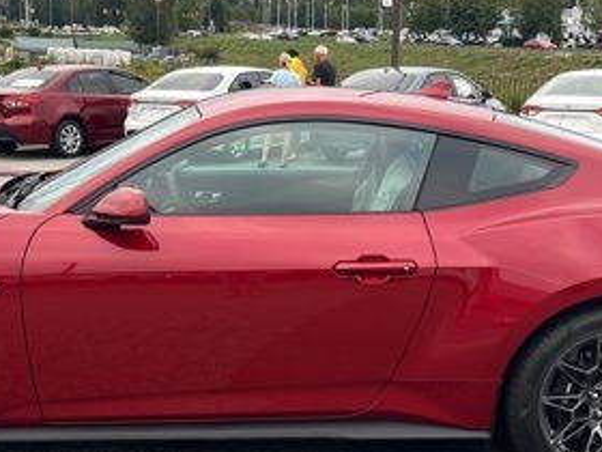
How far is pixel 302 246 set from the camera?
385 centimetres

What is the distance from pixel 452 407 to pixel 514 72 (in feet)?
230

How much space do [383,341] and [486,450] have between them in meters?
0.91

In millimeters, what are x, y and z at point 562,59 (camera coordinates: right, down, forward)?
(18152, -11497, 78814)

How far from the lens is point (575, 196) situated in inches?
160

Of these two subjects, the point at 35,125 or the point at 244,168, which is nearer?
the point at 244,168

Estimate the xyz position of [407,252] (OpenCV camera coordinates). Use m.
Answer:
(0.37, 0.10, 3.86)

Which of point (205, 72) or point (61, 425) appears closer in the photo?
point (61, 425)

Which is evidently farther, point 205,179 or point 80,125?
point 80,125

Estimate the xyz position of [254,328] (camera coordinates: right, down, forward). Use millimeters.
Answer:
(-163, 359, 3829)

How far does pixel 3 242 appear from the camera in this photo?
3.81 m

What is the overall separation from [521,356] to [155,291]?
133 cm

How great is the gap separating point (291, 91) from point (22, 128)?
12550mm

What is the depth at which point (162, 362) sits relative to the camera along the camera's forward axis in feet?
12.6

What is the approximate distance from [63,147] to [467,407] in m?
13.7

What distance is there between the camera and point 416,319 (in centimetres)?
387

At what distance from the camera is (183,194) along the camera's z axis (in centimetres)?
396

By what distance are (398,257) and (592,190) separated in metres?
0.80

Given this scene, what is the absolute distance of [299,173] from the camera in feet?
13.4

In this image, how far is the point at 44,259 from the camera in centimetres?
377

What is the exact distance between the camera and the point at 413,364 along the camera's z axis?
3.90 m
